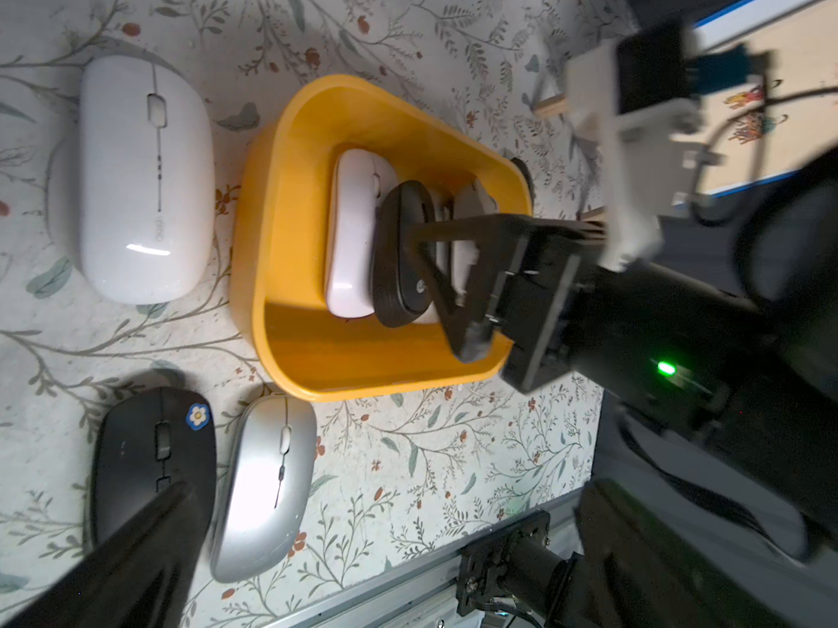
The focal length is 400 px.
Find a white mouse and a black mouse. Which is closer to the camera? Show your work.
White mouse: pixel (147, 180), depth ≈ 17.8 cm
Black mouse: pixel (397, 265), depth ≈ 25.9 cm
Comparison: 17.8 < 25.9
Answer: white mouse
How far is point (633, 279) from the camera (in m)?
0.152
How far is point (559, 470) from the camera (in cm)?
57.9
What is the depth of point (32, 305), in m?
0.179
